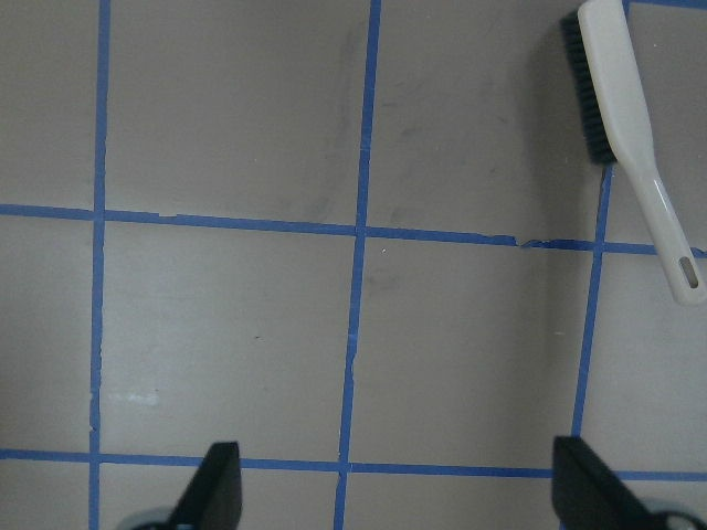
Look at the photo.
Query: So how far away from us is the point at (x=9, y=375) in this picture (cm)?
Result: Its depth is about 48.6 cm.
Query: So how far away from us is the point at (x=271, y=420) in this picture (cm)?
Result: Its depth is about 50.8 cm.
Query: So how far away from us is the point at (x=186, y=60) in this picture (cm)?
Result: Its depth is about 46.4 cm.
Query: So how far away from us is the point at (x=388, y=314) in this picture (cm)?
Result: Its depth is about 50.3 cm.
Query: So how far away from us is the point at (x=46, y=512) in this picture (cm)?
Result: Its depth is about 50.4 cm.
